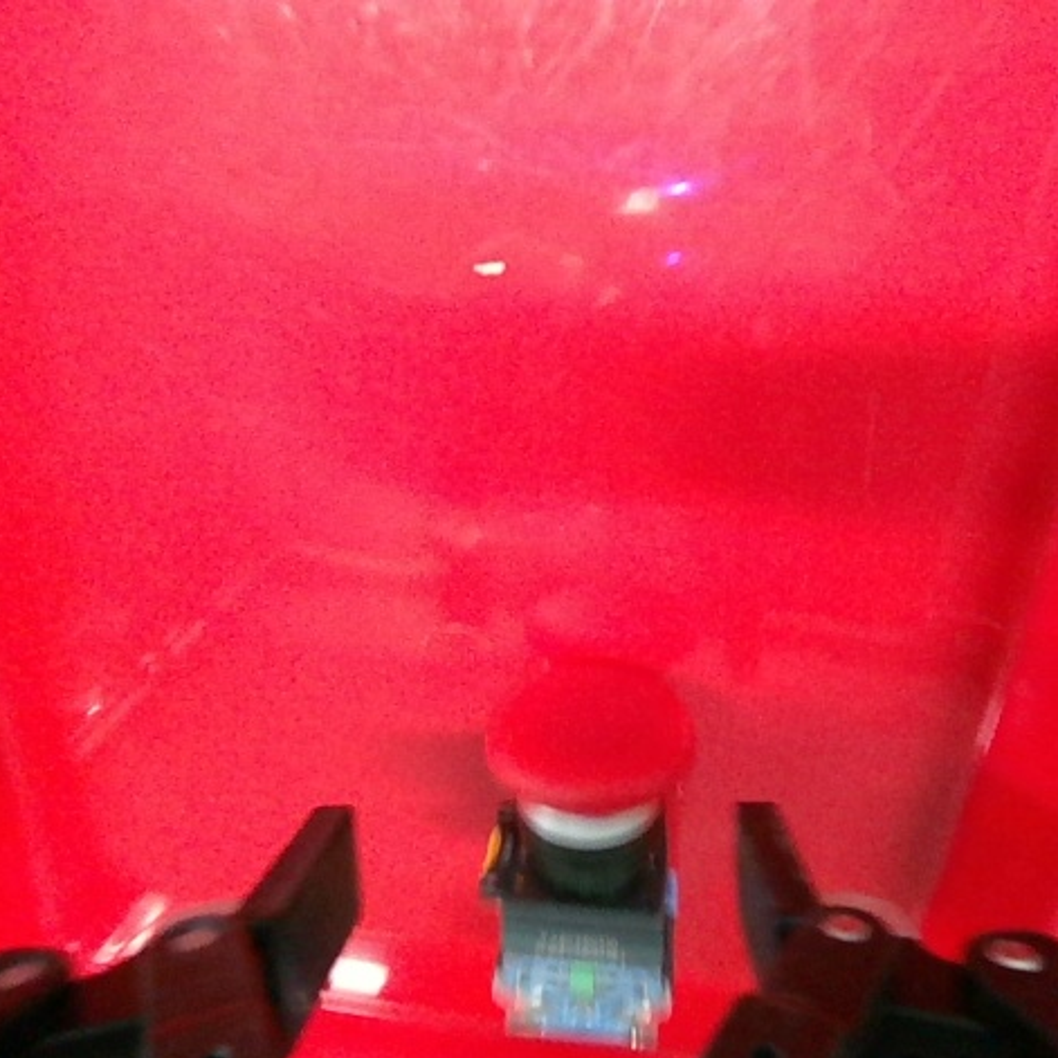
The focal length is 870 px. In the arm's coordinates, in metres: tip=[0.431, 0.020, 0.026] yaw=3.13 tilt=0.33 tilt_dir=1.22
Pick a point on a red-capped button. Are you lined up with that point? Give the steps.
Red-capped button: at (598, 735)
Spot straight below the gripper: (549, 871)
Gap right in the picture ≈ 0.010 m
Gap up in the picture ≈ 0.026 m
Picture right, in the arm's axes = (cos(yaw), sin(yaw)) = (cos(3.13), sin(3.13)) = (-1.000, 0.012)
Picture up, in the arm's axes = (-sin(yaw), cos(yaw)) = (-0.012, -1.000)
Move = gap right × picture right + gap up × picture up = 0.010 × (-1.000, 0.012) + 0.026 × (-0.012, -1.000) = (-0.010, -0.026) m
New position = tip + move = (0.431, 0.020) + (-0.010, -0.026) = (0.421, -0.006) m
Length of the move = √((-0.010)² + (-0.026)²) = 0.028 m
Lined up (within 0.02 m)? 0.028 ≥ 0.02, so no
